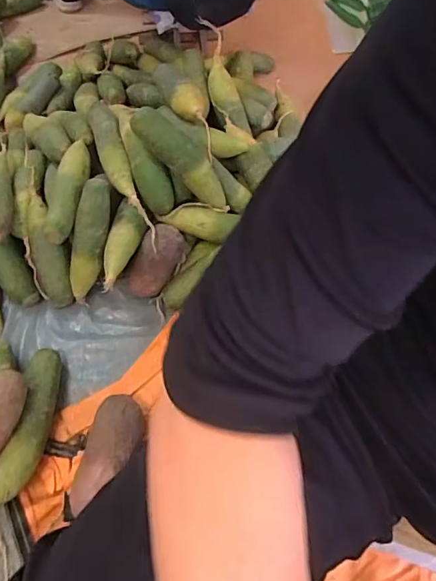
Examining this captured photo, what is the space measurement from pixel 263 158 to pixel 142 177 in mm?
230

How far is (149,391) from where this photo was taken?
73.6 cm

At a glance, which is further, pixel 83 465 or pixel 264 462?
pixel 83 465

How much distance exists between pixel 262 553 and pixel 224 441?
0.041 m

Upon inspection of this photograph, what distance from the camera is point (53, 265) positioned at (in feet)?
2.442

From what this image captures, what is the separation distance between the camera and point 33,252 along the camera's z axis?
0.737m

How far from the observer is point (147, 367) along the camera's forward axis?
0.749 m

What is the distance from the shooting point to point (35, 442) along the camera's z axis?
0.659 meters

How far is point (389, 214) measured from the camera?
7.28 inches

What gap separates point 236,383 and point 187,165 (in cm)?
55.4

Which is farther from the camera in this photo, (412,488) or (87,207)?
(87,207)

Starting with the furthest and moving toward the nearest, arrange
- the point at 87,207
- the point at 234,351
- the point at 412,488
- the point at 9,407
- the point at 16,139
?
the point at 16,139, the point at 87,207, the point at 9,407, the point at 412,488, the point at 234,351

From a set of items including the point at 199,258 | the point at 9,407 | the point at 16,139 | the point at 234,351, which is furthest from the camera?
the point at 16,139

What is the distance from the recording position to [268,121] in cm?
95.2

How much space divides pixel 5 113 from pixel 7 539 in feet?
2.664

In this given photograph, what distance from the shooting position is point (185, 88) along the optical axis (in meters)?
0.803

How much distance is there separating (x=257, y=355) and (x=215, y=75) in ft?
2.672

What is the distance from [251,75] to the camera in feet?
3.594

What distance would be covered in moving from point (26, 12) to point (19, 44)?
0.949 ft

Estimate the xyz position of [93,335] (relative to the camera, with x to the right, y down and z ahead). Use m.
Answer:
(-0.210, 0.066, 0.775)

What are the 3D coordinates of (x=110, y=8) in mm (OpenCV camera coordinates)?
(-345, -901, 1278)

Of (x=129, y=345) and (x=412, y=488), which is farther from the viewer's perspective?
(x=129, y=345)

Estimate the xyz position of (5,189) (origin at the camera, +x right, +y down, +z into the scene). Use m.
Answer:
(-0.364, -0.174, 0.736)
